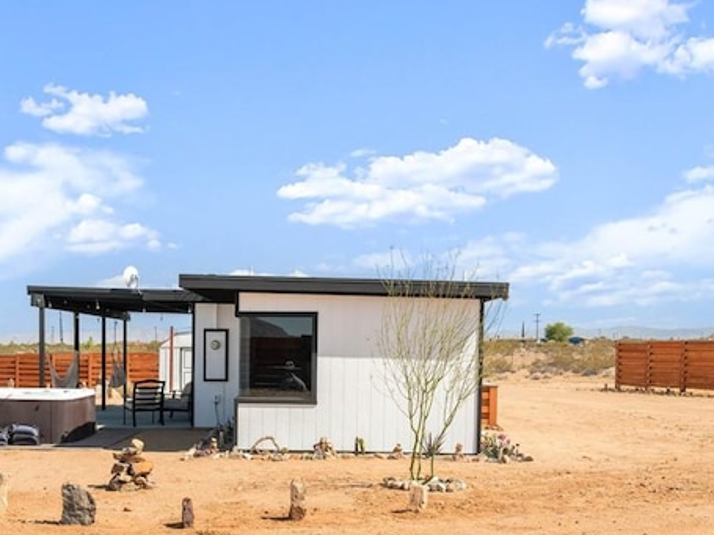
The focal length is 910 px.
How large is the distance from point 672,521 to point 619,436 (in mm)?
8305

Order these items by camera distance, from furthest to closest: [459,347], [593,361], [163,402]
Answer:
[593,361] → [163,402] → [459,347]

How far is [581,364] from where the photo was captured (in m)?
45.2

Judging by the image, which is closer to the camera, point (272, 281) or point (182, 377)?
point (272, 281)

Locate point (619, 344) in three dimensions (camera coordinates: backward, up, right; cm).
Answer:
(-3341, -277, 941)

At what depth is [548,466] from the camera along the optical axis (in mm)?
12688

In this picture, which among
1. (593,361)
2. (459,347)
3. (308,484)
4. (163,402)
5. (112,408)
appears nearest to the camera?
(308,484)

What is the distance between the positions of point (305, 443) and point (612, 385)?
24.8 meters

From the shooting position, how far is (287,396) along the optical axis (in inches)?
533

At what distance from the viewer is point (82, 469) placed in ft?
38.5

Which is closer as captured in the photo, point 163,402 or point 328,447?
point 328,447

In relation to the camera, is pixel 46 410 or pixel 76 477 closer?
pixel 76 477

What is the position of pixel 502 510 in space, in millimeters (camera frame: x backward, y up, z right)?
(-9304, -2455, 1467)

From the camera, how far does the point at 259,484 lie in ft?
35.4

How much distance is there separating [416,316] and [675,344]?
20.0 meters

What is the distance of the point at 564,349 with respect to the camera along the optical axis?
5432 centimetres

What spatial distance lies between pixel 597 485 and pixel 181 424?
923 centimetres

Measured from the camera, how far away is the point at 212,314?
17.3 metres

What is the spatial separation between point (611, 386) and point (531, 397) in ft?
26.1

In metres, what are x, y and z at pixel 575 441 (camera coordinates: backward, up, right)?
(-15.99, -3.01, 3.76)

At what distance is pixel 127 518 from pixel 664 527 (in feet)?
16.4

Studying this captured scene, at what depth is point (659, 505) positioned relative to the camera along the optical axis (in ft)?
31.7

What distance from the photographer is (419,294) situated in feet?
43.8
